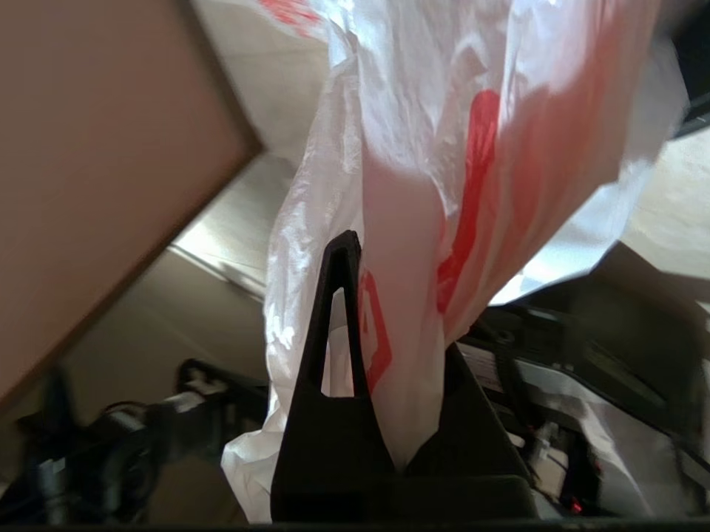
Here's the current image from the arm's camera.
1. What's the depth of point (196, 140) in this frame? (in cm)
80.3 centimetres
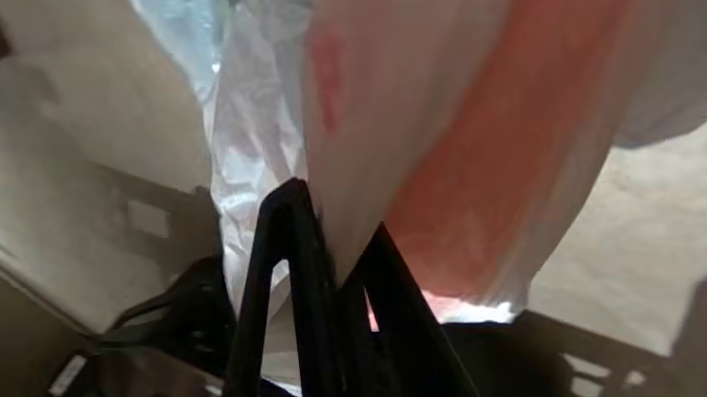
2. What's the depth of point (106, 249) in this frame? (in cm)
105.0 centimetres
